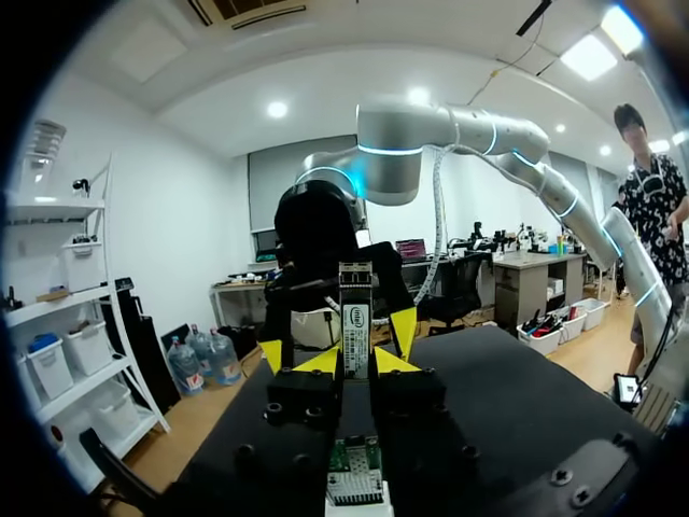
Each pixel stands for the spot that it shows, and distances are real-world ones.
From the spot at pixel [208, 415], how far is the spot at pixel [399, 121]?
1.86 m
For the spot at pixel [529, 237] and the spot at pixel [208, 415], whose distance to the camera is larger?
the spot at pixel [529, 237]
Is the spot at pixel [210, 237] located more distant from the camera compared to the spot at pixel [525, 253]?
yes
